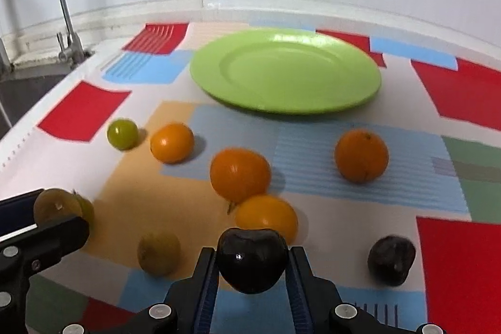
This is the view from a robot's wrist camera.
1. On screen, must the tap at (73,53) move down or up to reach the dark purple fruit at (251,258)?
down
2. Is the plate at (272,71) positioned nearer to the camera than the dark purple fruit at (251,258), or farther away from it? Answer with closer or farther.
farther
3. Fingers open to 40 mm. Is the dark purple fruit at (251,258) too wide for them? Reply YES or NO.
NO
